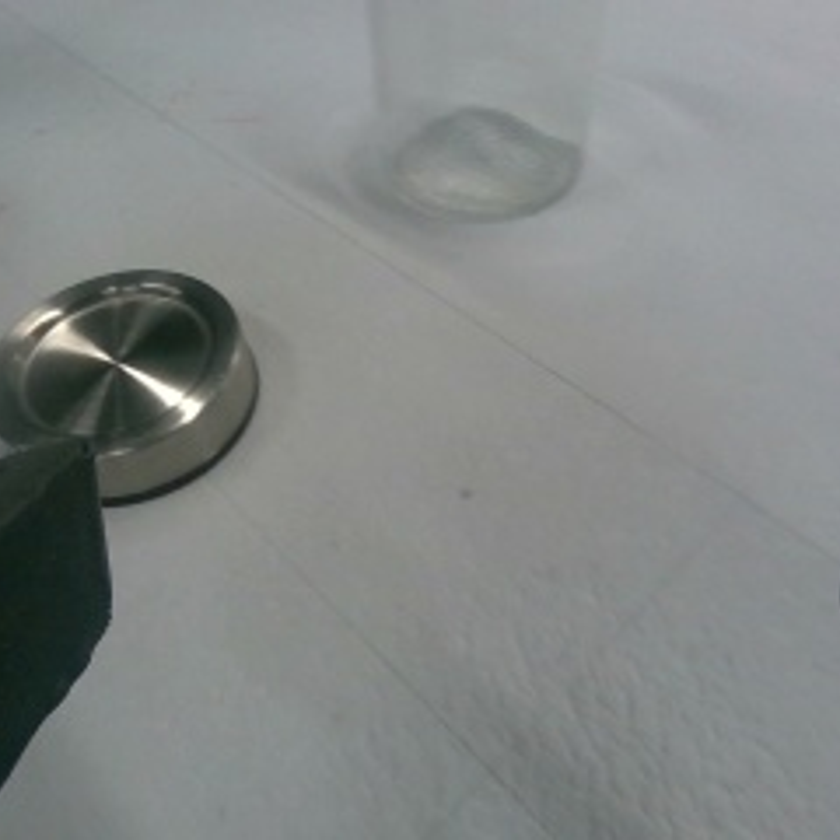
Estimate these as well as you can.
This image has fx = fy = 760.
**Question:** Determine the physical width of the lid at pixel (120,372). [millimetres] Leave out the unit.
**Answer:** 67

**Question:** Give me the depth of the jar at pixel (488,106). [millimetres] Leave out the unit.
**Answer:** 245

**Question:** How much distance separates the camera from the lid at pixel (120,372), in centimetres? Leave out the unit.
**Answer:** 20.7

